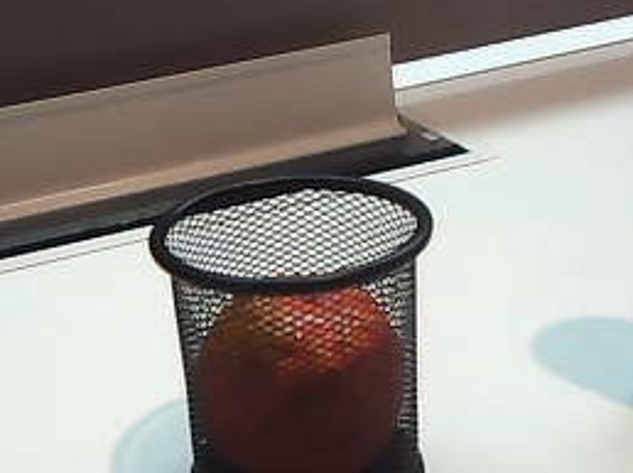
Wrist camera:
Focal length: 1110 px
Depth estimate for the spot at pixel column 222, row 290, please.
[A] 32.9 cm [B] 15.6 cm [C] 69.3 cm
A
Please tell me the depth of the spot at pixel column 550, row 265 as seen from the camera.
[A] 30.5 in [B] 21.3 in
B
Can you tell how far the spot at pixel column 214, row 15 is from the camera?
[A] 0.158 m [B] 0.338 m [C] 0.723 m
C
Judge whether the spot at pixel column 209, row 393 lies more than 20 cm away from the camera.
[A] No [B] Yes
B
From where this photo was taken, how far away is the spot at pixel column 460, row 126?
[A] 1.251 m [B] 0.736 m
B
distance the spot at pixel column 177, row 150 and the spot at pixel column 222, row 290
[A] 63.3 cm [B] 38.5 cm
B
